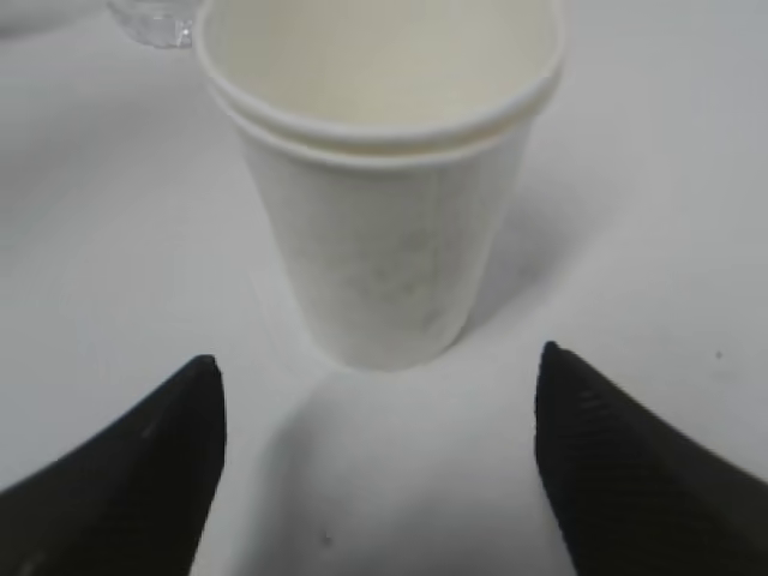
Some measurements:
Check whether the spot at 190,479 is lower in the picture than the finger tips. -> Yes
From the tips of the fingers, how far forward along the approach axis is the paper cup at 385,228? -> Approx. 0.013 metres
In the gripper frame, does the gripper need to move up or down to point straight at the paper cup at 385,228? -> Up
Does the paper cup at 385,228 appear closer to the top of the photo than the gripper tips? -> Yes
